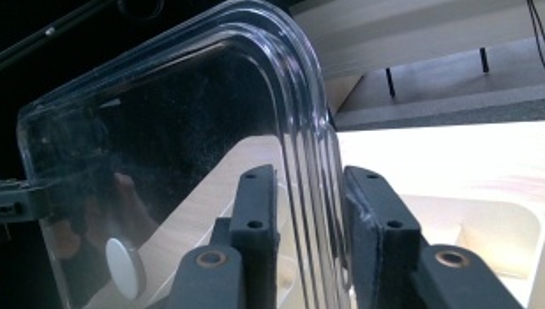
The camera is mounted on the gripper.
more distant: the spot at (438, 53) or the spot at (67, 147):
The spot at (438, 53)
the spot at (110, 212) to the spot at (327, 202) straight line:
195 mm
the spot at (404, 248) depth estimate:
77 mm
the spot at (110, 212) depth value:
253 mm
